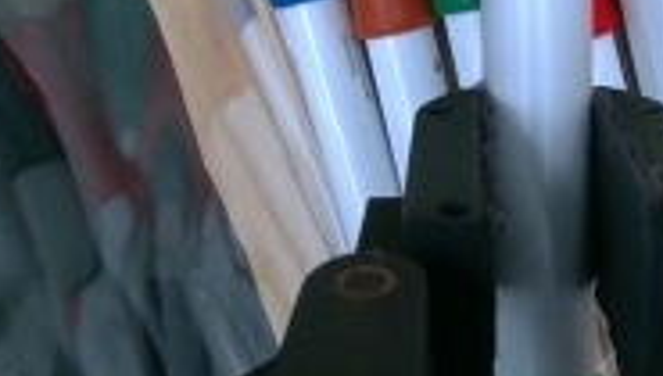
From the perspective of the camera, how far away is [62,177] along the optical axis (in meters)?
0.216

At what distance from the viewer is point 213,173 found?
19.8 centimetres

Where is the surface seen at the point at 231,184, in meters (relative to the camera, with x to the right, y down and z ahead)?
(-0.023, -0.001, 0.197)

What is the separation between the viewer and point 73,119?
20.9 cm

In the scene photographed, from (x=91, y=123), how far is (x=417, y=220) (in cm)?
14.8

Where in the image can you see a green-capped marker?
(535, 5)

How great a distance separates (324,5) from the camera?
15.5 centimetres

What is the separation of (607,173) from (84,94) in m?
0.151

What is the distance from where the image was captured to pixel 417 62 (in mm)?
153

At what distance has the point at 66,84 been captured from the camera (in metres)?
0.207

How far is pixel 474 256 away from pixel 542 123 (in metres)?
0.031

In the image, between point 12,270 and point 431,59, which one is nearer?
point 431,59

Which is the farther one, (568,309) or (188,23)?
(188,23)

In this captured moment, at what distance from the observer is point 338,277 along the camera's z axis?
0.247 feet

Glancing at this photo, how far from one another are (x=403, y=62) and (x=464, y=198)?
0.078 meters

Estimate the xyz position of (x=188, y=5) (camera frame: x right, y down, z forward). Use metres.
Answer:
(-0.032, -0.042, 0.183)

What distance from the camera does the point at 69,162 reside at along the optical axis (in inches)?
8.45
